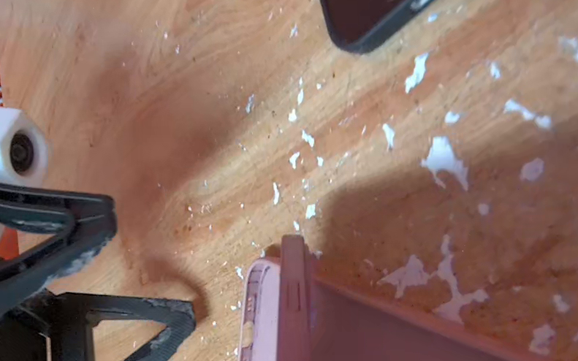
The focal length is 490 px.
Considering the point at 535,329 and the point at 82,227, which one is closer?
the point at 535,329

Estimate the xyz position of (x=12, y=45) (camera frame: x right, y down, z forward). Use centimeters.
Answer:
(-32.7, -14.3, 61.9)

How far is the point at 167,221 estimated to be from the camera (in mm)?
299

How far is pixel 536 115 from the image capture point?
5.33 inches

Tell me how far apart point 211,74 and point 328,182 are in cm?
10.4

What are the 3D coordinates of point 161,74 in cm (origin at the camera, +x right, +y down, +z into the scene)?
(-7.6, -5.7, 31.0)

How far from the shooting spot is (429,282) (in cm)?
15.6

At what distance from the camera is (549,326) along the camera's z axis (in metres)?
0.126

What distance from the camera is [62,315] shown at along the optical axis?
0.258m

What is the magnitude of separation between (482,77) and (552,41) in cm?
2.0

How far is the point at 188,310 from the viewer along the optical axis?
249mm

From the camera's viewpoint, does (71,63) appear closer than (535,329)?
No

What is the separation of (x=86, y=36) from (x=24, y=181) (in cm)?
19.5

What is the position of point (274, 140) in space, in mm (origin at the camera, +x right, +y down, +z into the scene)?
(-7, -15, 223)

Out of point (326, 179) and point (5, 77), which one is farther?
point (5, 77)

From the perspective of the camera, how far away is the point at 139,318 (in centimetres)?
25.4

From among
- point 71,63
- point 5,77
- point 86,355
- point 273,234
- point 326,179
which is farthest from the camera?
point 5,77

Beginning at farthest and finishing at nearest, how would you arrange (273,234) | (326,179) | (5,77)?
(5,77) > (273,234) > (326,179)

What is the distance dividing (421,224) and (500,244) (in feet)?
0.090

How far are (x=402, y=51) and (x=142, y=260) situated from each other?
22.3 cm

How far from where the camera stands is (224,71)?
25.6 cm

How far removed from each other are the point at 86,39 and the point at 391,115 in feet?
1.057

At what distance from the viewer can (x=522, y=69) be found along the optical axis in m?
0.140
